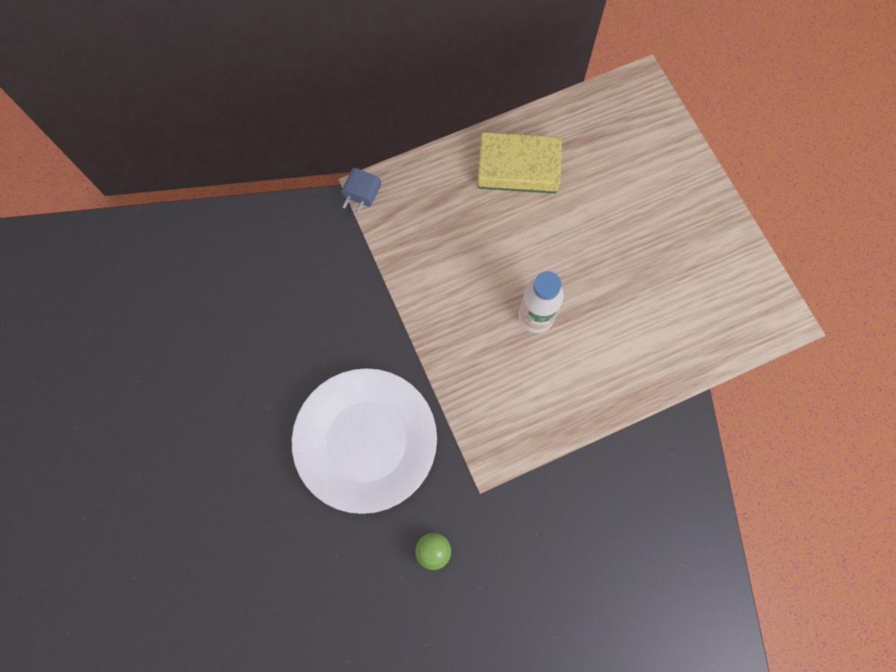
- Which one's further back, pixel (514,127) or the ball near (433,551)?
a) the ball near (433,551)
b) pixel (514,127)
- b
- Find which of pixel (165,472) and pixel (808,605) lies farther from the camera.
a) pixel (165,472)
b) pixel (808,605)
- b
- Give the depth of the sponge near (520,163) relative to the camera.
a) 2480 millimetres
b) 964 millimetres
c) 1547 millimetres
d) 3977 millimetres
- b
